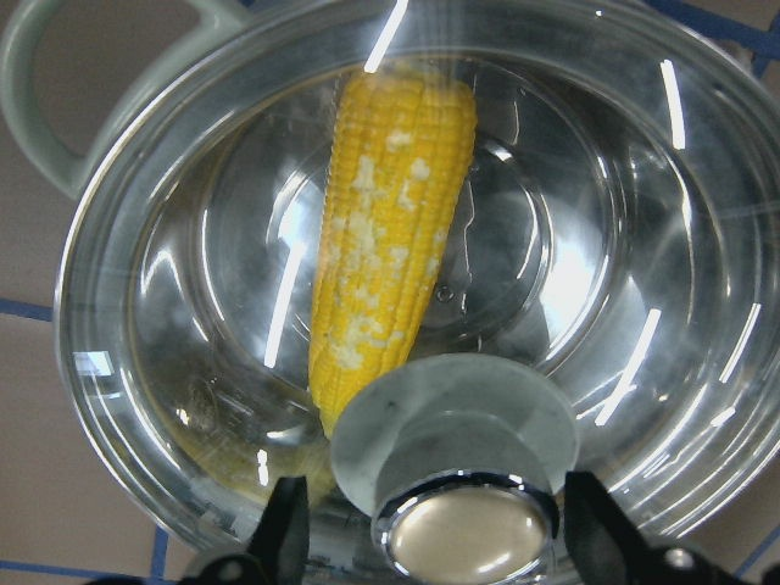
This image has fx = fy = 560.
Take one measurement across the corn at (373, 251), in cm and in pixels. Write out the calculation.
Real span ≈ 4.8 cm
Edge pixels: (319, 243), (440, 261)
Apparent span = √((440 - 319)² + (261 - 243)²) = 122 px
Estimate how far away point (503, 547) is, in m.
0.14
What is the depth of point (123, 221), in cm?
16.2
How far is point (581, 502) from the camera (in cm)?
13.6
